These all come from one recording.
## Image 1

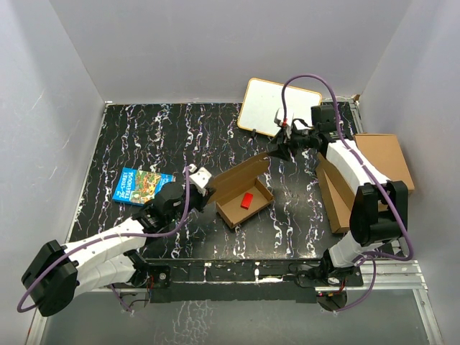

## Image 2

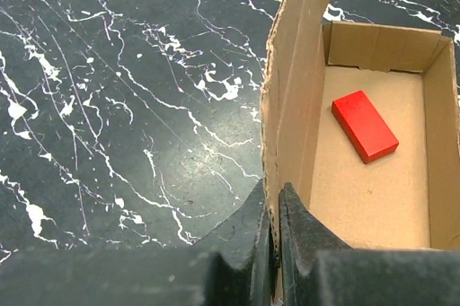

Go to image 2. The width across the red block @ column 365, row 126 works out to 3.1cm.
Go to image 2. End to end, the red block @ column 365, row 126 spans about 5.9cm.
